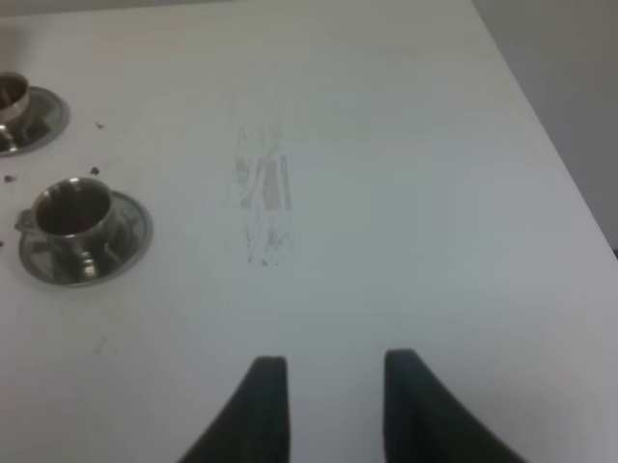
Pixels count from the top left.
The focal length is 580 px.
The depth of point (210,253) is 45.9 centimetres.
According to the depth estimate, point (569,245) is 46.8 centimetres from the camera.
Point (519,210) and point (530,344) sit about 12.8 centimetres from each other.
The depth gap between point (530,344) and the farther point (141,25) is 25.2 centimetres.
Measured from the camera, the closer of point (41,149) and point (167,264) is point (167,264).
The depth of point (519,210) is 49.2 centimetres.
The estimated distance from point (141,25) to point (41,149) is 21.4 centimetres.
